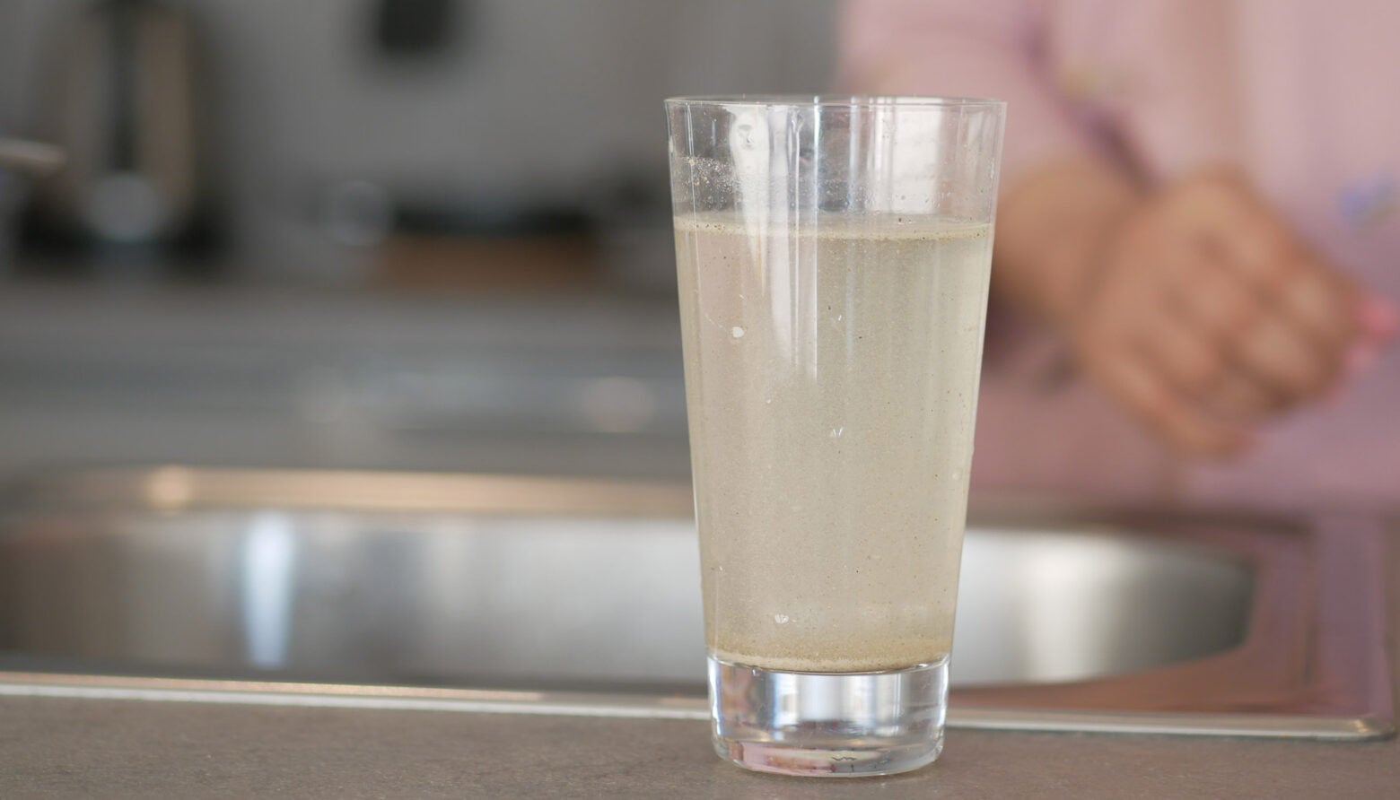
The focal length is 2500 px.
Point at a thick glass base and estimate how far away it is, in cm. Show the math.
Position in the image: (827, 719)
Endpoints: (713, 717), (942, 722)
Span in pixels = √((942 - 713)² + (722 - 717)²) = 229 px
Physical span ≈ 5.2 cm
Depth = focal length × physical span / span in pixels = 2500 × 5.2 / 229 = 56.8 cm
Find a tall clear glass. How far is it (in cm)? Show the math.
Position in the image: (829, 410)
Endpoints: (829, 774), (835, 102)
Span in pixels = √((835 - 829)² + (774 - 102)²) = 672 px
Physical span ≈ 15.1 cm
Depth = focal length × physical span / span in pixels = 2500 × 15.1 / 672 = 56.2 cm
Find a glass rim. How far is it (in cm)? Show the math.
Position in the image: (835, 100)
Endpoints: (667, 100), (1005, 102)
Span in pixels = √((1005 - 667)² + (102 - 100)²) = 338 px
Physical span ≈ 7.5 cm
Depth = focal length × physical span / span in pixels = 2500 × 7.5 / 338 = 55.5 cm
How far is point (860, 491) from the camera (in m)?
0.561
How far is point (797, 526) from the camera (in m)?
0.564
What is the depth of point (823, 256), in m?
0.553
